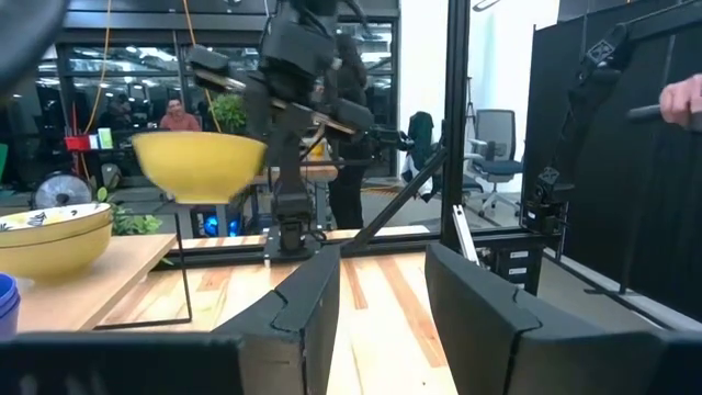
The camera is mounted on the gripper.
Query: Is the fingertip distance to the top bowl at (201, 164) shorter than 50 cm? Return a boolean.
Result: True
